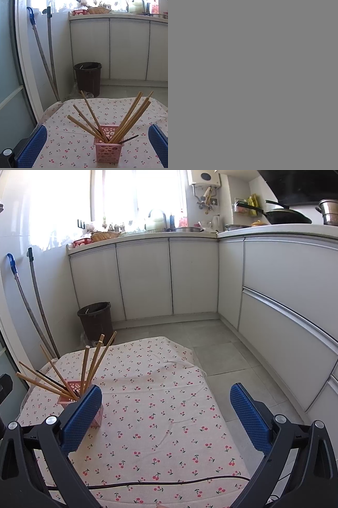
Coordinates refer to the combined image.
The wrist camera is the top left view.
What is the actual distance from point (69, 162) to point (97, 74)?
850 millimetres

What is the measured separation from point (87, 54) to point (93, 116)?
1.038 metres

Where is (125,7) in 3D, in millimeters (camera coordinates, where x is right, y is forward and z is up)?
(556, 1472, 1103)

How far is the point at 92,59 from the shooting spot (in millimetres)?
1296

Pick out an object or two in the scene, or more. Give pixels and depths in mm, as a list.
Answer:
- chopsticks [135, 117]: 278 mm
- brown bin [87, 78]: 1089 mm
- pink holder [108, 149]: 290 mm

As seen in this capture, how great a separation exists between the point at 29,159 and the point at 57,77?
961 millimetres

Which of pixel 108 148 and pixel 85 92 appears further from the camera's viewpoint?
pixel 85 92

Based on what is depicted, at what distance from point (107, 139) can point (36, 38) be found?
1.921 feet

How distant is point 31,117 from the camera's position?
0.506 metres

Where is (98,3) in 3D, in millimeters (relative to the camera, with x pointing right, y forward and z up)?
(169, 1534, 1168)

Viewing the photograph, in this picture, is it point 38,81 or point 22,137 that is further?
point 38,81

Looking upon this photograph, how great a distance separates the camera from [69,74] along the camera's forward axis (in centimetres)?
126.1

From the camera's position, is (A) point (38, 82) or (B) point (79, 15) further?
(B) point (79, 15)

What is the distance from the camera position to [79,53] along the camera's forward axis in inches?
51.30

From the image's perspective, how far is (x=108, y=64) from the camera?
50.36 inches

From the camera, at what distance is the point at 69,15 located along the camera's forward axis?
114.0 cm

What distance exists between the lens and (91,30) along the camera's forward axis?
117.5 centimetres

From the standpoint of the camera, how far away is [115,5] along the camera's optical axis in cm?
149.5
